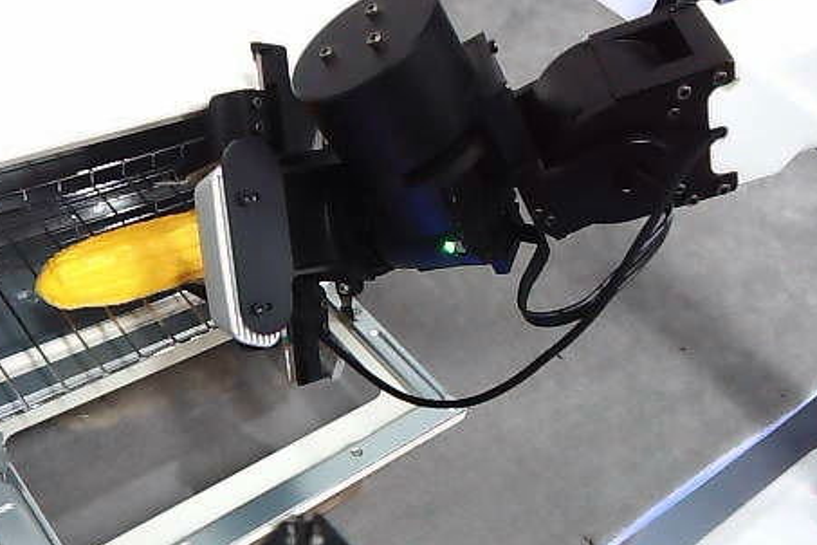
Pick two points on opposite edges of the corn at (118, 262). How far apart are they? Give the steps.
Physical size ≈ 4.2 cm
Edge pixels: (110, 229), (129, 304)
Apparent size = sqrt((129 - 110)^2 + (304 - 229)^2) = 77 px
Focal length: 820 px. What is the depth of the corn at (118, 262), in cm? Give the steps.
Depth = focal length * physical size / apparent size = 820 * 4.2 / 77 = 44.7 cm
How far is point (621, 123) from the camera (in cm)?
29.4
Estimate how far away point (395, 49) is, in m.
0.280
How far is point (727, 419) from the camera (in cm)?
61.1
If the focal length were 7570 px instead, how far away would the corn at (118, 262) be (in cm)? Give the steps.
Depth = focal length * physical size / apparent size = 7570 * 4.2 / 77 = 412.9 cm
